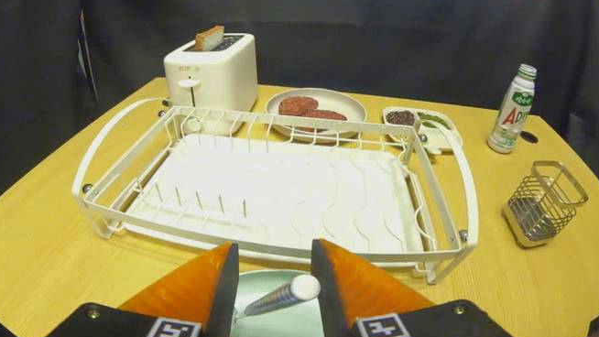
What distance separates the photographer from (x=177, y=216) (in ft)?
1.120

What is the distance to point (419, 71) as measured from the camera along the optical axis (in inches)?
30.32

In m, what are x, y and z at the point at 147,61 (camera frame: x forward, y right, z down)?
(0.750, -0.451, -0.351)

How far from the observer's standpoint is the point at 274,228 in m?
0.340

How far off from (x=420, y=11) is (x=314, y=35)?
0.311 m

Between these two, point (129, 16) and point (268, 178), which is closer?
point (268, 178)

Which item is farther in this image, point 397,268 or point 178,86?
point 178,86

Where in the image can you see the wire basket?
[544,204]

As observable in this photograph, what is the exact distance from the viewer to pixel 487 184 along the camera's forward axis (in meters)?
0.421

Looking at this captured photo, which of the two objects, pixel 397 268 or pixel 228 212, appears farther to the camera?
pixel 228 212

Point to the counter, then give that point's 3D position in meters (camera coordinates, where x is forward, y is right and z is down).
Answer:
(49, 245), at (0.260, -0.298, 0.125)

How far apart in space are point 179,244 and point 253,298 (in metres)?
0.111

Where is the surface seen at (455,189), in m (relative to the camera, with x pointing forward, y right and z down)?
(0.414, 0.237, 0.043)

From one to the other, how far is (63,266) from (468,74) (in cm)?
103.9

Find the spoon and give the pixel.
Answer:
(283, 297)

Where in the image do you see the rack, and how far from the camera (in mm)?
(277, 190), 393 mm

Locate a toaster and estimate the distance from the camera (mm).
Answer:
(212, 70), 420 mm

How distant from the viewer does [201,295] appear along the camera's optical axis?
9.8 centimetres

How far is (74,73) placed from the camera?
2.338ft

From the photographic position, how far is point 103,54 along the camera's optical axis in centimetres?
73.1

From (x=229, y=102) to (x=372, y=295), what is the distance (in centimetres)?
43.2

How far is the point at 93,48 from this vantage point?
715 millimetres

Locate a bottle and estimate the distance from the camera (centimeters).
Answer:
(512, 109), 44.3 centimeters
